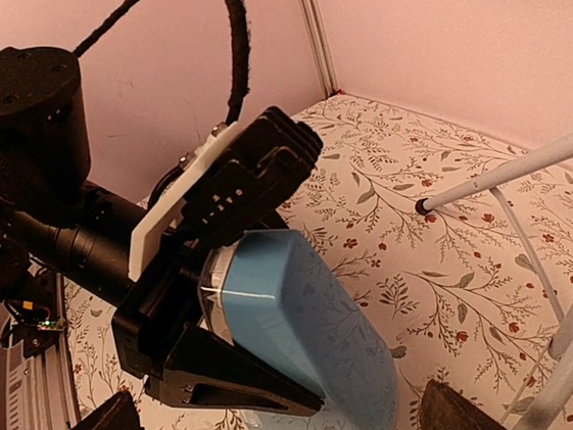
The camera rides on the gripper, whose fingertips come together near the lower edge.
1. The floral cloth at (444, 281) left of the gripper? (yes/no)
no
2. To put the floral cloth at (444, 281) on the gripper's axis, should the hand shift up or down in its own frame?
down
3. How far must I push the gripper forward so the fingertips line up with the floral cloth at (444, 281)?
21.3 cm
